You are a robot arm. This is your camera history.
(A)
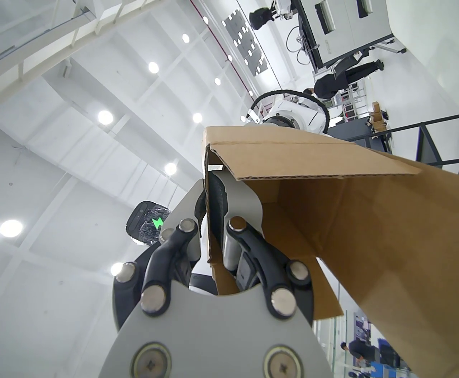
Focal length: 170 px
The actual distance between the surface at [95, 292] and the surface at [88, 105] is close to 3.55 m.
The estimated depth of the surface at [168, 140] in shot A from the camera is 3.84 m.
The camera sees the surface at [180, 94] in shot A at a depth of 4.59 m.
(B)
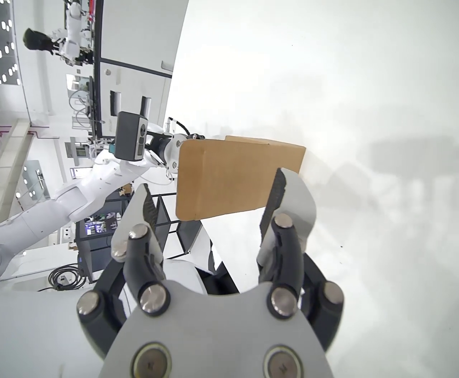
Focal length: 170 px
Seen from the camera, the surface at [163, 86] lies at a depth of 0.79 m.
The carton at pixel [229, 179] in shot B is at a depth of 0.17 m.
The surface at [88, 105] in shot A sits 3.40 m from the camera.
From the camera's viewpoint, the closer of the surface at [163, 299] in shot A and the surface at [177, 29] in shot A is the surface at [163, 299] in shot A.
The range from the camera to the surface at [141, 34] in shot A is 4.12 m.
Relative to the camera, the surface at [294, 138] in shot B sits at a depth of 0.25 m.
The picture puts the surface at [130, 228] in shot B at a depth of 0.09 m.
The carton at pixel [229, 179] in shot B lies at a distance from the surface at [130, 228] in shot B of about 0.10 m.
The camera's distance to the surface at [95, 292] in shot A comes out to 2.77 m.
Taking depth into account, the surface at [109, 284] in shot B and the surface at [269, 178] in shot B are 0.18 m apart.
